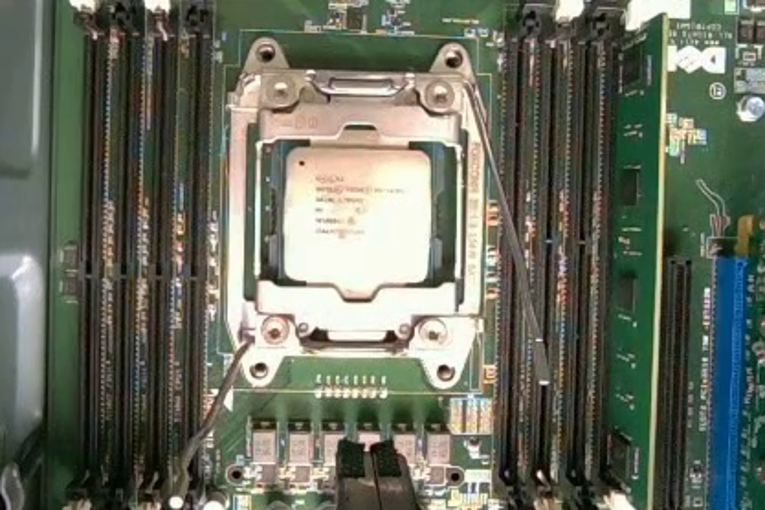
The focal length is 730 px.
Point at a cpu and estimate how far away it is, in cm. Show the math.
Location: (356, 213)
Edge pixels: (281, 221), (431, 225)
Span in the image = sqrt((431 - 281)^2 + (225 - 221)^2) = 150 px
Real span ≈ 4.4 cm
Depth = focal length * real span / span in the image = 730 * 4.4 / 150 = 21.4 cm
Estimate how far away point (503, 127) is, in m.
0.22
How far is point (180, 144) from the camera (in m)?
0.22
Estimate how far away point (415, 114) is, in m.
0.21
